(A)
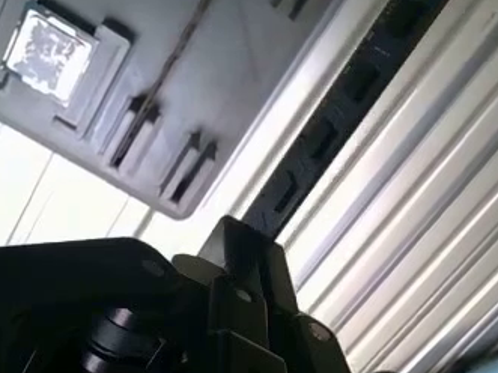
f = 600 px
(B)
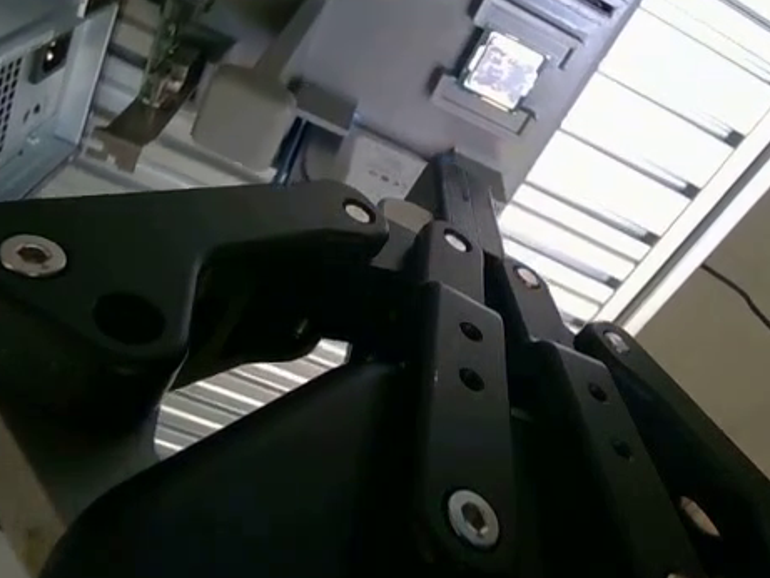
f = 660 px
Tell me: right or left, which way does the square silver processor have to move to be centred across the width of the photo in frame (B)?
left
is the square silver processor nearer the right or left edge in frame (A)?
left
